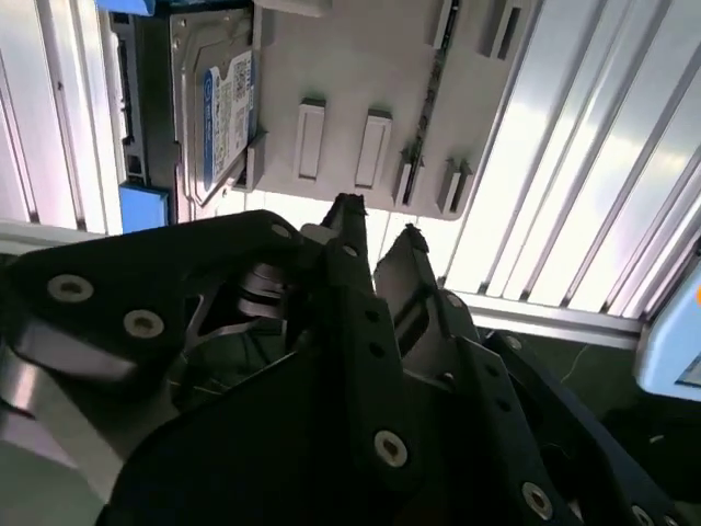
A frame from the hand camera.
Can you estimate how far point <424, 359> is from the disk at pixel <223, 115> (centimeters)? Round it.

18 cm

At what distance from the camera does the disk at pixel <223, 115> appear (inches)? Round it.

9 in

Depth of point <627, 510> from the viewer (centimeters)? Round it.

8 cm

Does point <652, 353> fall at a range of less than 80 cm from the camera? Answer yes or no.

yes

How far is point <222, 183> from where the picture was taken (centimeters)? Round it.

25 cm

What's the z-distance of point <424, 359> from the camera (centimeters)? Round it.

11 cm

